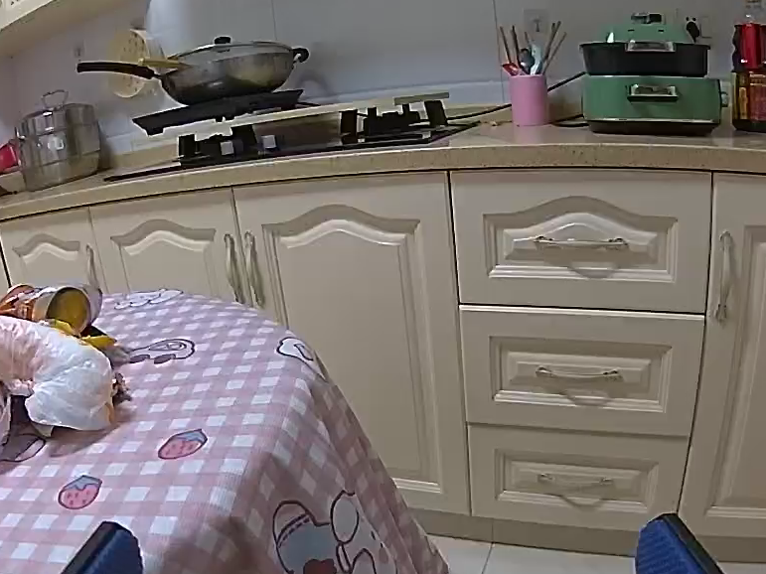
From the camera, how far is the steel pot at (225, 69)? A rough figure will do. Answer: about 122 cm
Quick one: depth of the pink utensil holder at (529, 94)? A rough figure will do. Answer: about 119 cm
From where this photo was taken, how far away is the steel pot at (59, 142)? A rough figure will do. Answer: about 158 cm
